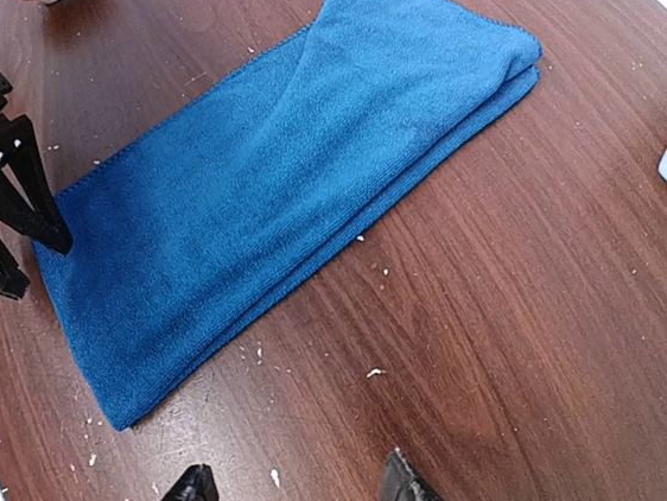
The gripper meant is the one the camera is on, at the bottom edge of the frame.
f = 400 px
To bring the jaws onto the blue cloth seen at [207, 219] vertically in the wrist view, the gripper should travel 2.8 cm up.
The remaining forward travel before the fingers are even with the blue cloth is 13.9 cm.
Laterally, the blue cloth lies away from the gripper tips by 4.7 cm to the left.
